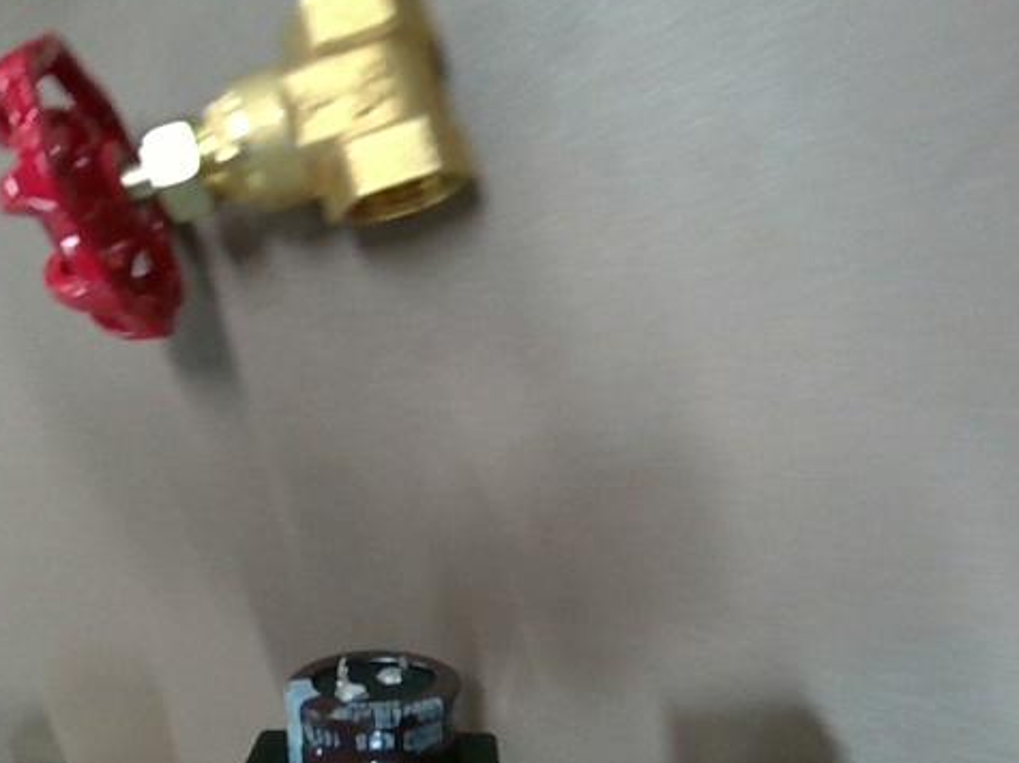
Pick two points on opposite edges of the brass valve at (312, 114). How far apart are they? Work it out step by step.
True size ≈ 5.7 cm
Opposite edges: (123, 173), (440, 75)
Apparent size = sqrt((440 - 123)^2 + (173 - 75)^2) = 332 px
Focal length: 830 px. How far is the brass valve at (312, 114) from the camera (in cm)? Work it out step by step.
Distance = focal length * true size / apparent size = 830 * 5.7 / 332 = 14.2 cm
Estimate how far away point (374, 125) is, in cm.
13.4
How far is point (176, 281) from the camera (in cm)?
16.0
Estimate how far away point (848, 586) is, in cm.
14.9
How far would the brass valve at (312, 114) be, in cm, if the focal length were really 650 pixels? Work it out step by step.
Distance = focal length * true size / apparent size = 650 * 5.7 / 332 = 11.2 cm
